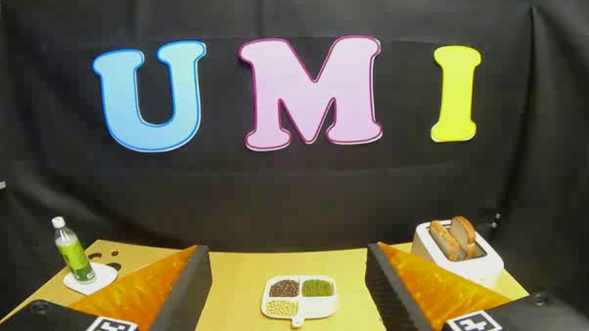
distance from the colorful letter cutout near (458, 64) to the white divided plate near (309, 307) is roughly 827 millimetres
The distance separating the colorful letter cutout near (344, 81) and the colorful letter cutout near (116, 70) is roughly 615 millimetres.
